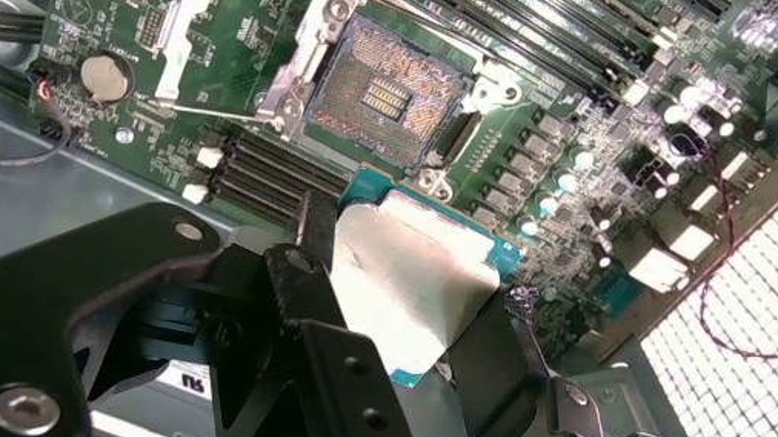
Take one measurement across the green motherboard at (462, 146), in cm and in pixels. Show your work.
Physical size ≈ 31.6 cm
Endpoints: (77, 146), (761, 146)
Apparent size = 761 - 77 = 684 px
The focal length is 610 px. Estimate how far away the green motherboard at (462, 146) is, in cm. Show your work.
Distance = focal length · physical size / apparent size = 610 · 31.6 / 684 = 28.2 cm
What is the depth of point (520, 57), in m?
0.257
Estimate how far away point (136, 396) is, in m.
0.194
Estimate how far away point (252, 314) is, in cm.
10.7
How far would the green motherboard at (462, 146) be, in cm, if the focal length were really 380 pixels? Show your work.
Distance = focal length · physical size / apparent size = 380 · 31.6 / 684 = 17.6 cm
